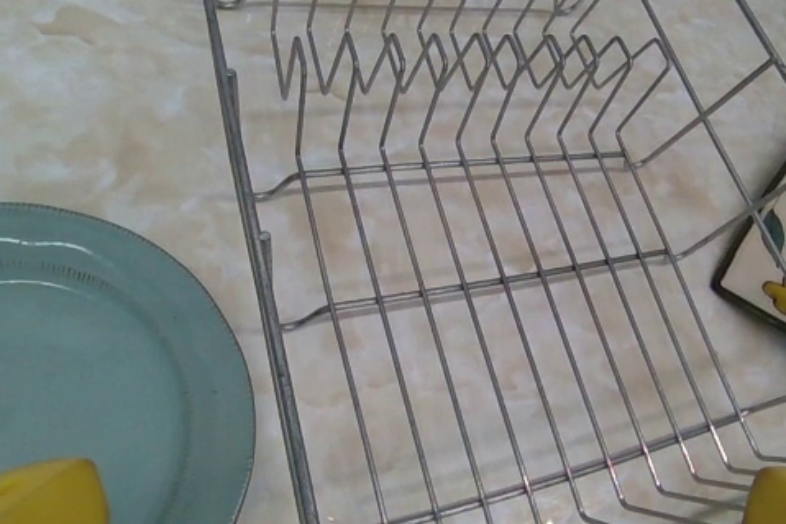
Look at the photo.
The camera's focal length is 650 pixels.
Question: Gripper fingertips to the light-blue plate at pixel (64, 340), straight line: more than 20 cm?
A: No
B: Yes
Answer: B

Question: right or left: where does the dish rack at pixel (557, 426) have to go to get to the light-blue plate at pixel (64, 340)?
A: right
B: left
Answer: B

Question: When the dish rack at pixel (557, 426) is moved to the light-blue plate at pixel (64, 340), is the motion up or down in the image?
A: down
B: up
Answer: B

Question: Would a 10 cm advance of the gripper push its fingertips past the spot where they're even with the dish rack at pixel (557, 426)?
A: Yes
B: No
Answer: B

